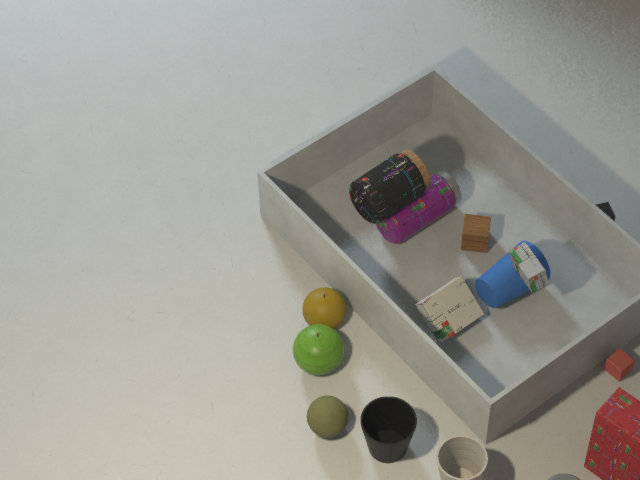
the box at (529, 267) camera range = 2.6 m
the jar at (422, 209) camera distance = 2.8 m
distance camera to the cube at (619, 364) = 2.6 m
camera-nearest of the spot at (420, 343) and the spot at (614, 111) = the spot at (420, 343)
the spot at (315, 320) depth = 2.7 m
